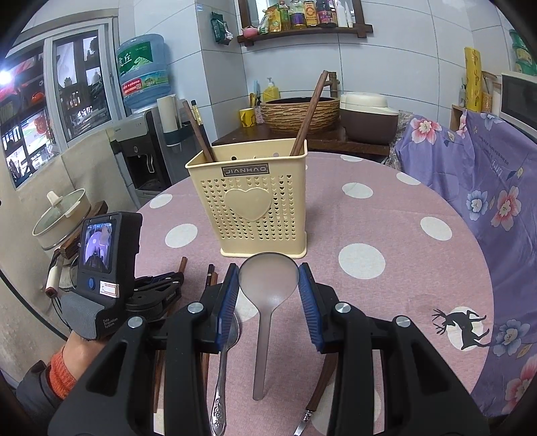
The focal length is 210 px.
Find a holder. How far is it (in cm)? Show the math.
Pixel: (258, 208)
Opposite edges: (199, 197), (305, 198)
Apparent span = sqrt((305 - 199)^2 + (198 - 197)^2) = 106 px
Real span: about 13.0 cm
Depth = focal length * real span / apparent span = 210 * 13.0 / 106 = 25.8 cm
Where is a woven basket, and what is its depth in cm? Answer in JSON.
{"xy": [299, 114], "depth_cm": 74.4}
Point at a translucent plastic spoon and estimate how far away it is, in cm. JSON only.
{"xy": [267, 292], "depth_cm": 11.4}
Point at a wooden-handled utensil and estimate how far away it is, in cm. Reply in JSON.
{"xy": [319, 389], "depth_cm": 14.1}
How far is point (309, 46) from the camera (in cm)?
84.8
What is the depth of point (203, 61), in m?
0.735
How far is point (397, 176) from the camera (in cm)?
45.7
